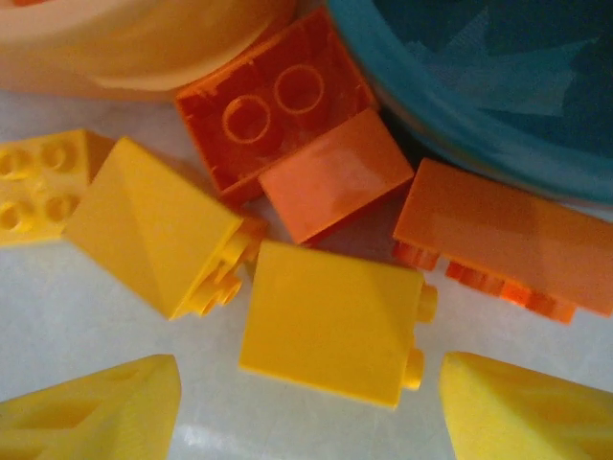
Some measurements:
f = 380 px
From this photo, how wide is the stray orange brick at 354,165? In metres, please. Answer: About 0.02 metres
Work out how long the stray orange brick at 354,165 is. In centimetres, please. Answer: About 3 centimetres
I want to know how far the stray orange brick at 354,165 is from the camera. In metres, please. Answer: About 0.09 metres
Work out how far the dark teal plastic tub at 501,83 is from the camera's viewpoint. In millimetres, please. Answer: About 108 millimetres
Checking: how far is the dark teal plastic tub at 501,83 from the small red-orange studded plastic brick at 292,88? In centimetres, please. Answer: About 6 centimetres
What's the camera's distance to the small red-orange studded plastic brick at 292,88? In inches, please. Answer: About 4 inches
